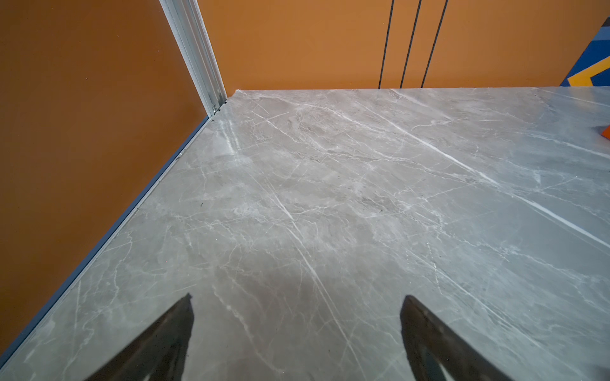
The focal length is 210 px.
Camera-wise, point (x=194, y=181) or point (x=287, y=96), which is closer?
point (x=194, y=181)

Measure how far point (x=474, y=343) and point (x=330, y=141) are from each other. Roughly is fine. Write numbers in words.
nine inches

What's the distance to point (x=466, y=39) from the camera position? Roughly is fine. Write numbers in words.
thirteen inches

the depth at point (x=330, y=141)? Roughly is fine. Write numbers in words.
twelve inches

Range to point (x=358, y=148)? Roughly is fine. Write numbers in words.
eleven inches

